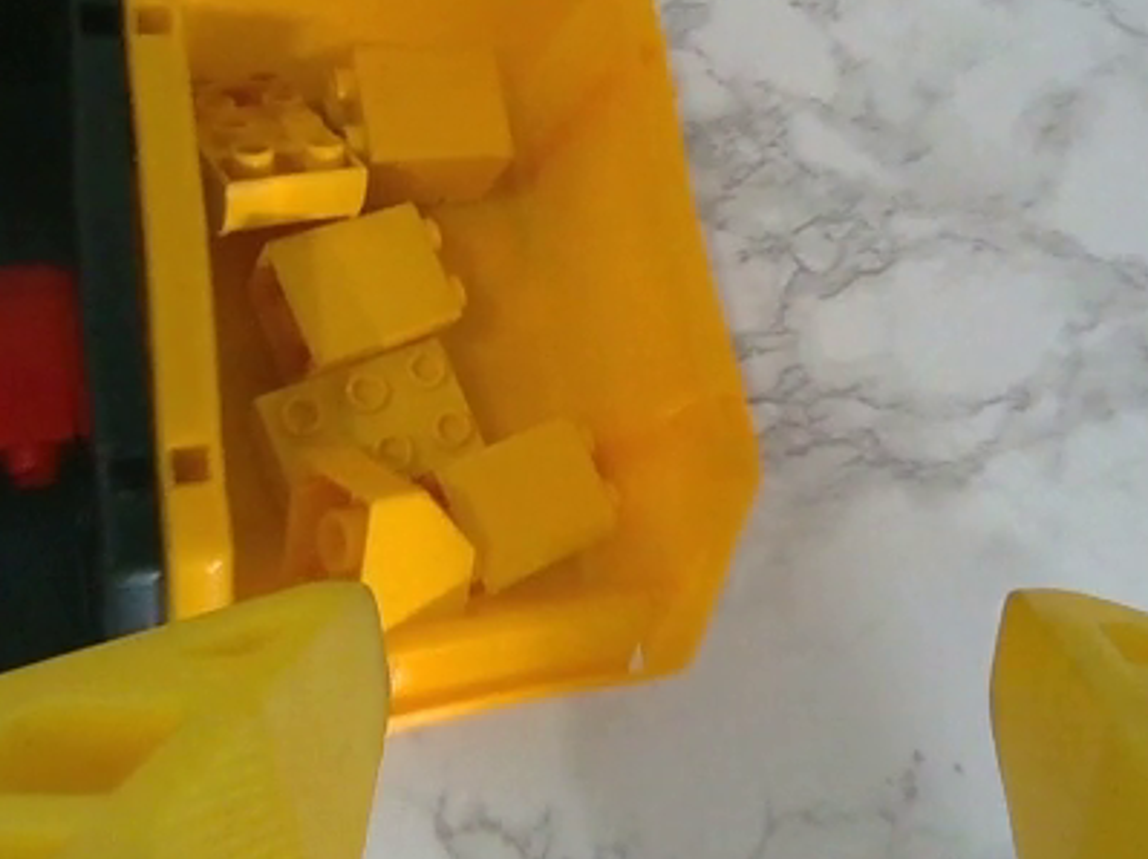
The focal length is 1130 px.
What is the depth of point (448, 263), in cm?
31.4
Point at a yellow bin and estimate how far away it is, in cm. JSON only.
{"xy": [589, 321], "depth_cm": 30.0}
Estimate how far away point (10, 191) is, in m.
0.267
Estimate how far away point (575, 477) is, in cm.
27.9
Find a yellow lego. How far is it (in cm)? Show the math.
Location: (532, 503)
Opposite edges: (504, 443), (558, 561)
Span in the image = sqrt((558 - 504)^2 + (561 - 443)^2) = 130 px
True span ≈ 3.1 cm
Depth = focal length * true span / span in the image = 1130 * 3.1 / 130 = 26.9 cm
